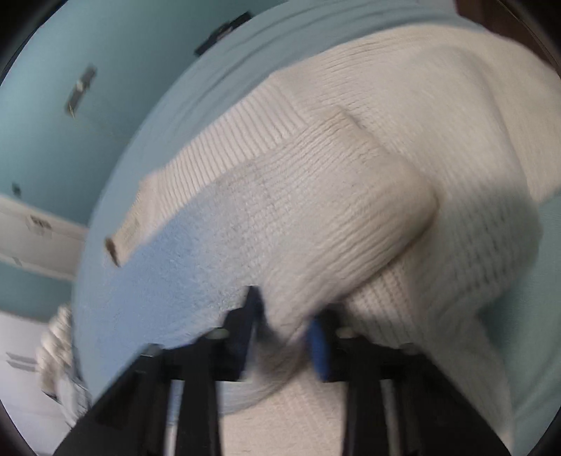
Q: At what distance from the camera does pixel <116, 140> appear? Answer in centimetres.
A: ~85 cm
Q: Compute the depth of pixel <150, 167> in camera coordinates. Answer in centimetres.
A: ~37 cm
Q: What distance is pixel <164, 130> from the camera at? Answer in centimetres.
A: ~40 cm
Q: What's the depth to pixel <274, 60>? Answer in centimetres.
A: ~25 cm
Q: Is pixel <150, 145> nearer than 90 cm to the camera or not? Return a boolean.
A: True
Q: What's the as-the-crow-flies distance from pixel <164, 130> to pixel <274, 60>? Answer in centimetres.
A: ~30 cm
